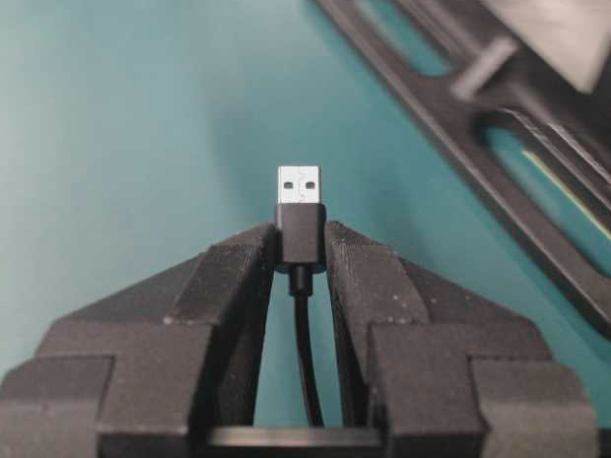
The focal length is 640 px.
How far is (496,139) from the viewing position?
0.766ft

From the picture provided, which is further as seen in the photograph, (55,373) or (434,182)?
(434,182)

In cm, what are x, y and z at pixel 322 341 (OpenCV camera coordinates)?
(0.5, 3.4, 19.3)

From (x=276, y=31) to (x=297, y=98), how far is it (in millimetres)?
38

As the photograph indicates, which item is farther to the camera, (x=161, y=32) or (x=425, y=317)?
(x=161, y=32)

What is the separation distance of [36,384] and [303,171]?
0.349 ft

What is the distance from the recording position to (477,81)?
0.233 metres

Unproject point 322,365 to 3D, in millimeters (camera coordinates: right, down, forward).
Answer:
(5, 40, 189)

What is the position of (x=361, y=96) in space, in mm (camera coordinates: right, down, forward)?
(22, -52, 251)

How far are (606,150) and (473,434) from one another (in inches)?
6.48

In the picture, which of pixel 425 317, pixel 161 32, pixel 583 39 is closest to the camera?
pixel 425 317

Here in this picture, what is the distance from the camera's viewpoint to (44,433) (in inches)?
2.71

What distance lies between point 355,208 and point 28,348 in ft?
0.372

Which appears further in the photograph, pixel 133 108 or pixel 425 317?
pixel 133 108

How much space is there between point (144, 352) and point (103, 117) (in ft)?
0.599

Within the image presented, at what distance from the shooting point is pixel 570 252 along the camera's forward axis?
200 millimetres

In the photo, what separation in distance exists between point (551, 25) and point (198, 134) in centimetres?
13.3

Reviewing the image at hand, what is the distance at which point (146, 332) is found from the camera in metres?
0.085

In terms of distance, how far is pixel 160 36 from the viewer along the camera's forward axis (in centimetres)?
26.9

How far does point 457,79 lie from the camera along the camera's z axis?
0.790 ft

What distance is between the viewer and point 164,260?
20.8 cm

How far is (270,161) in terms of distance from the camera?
0.231 metres

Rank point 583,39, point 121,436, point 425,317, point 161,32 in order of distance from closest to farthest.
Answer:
point 121,436 < point 425,317 < point 583,39 < point 161,32
